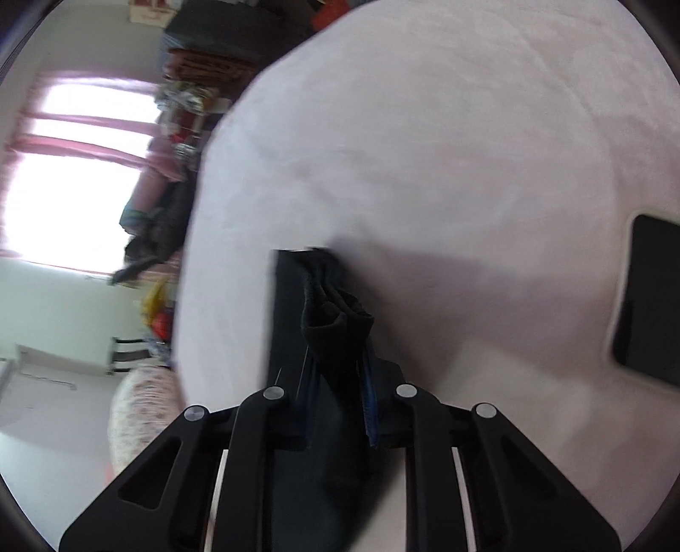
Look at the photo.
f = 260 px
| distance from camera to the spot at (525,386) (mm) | 122 |
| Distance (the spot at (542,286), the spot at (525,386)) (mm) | 62 |
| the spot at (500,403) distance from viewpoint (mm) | 132 |
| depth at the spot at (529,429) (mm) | 112 |
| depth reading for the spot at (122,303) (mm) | 1789 |
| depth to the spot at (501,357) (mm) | 137 |
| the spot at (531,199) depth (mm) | 132 |
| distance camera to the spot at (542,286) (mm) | 124 |
